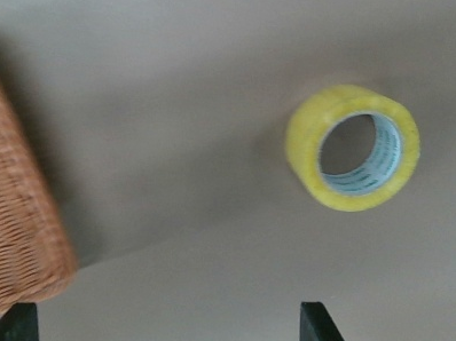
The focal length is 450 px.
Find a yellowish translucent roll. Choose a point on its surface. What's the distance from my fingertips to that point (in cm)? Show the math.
Where the fingertips would meet: pixel (170, 312), depth ≈ 16.4 cm
Yellowish translucent roll: pixel (356, 190), depth ≈ 41.5 cm
Ahead = object depth − fingertip depth = 41.5 − 16.4 = 25.1 cm
Right of the fingertips ≈ 15.9 cm
Down from the fingertips ≈ -1.9 cm
Distance = √(ahead² + right² + down²) = √(25.1² + 15.9² + (-1.9)²) = 29.8 cm
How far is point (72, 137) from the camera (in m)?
0.406
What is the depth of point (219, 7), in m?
0.386
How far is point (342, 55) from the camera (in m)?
0.409
